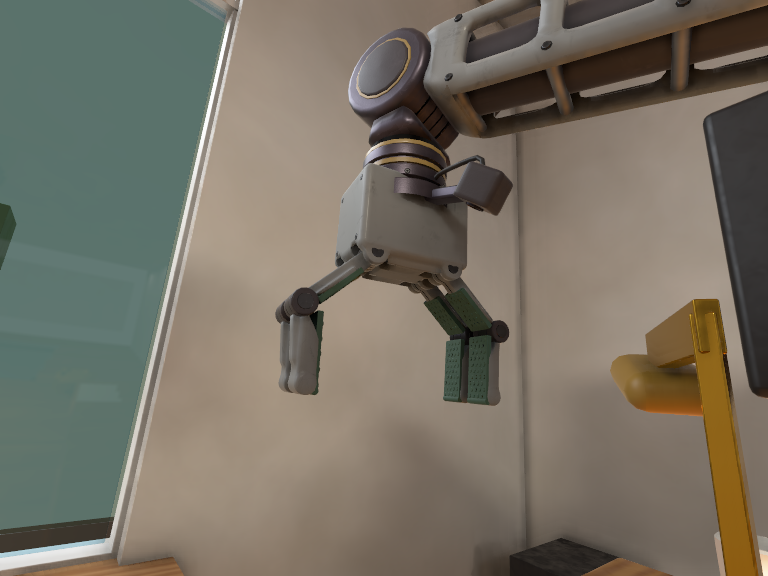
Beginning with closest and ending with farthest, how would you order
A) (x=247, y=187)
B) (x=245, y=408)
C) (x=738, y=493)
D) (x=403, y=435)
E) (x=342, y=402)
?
(x=738, y=493)
(x=245, y=408)
(x=247, y=187)
(x=342, y=402)
(x=403, y=435)

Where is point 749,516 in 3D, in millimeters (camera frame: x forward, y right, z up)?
(239, 228, -143)

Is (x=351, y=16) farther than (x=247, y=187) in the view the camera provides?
Yes

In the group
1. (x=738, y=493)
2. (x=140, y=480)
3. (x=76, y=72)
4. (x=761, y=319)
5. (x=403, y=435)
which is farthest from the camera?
(x=76, y=72)

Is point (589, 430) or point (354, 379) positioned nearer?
point (354, 379)

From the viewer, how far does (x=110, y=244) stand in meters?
1.292

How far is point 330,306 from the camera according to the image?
94.6 centimetres

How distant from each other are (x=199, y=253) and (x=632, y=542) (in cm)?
134.2

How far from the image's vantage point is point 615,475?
112.4cm

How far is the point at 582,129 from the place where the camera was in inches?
57.22

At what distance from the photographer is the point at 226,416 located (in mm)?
754

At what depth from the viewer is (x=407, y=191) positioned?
0.248 m

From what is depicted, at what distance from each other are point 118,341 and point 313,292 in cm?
135.2

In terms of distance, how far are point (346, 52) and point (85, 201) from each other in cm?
97.8

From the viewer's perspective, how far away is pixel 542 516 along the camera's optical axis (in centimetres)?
125.7

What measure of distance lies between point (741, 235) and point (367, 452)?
2.698ft

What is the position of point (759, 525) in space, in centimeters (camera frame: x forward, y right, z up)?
(88.3, 86.6, -54.8)

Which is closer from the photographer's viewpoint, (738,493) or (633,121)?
(738,493)

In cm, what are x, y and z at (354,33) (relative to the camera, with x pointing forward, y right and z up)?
(115.7, -8.9, 76.9)

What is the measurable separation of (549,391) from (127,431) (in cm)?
141.2

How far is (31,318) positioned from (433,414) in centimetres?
122.2

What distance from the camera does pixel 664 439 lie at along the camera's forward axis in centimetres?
105.4

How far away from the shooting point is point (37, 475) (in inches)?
42.99
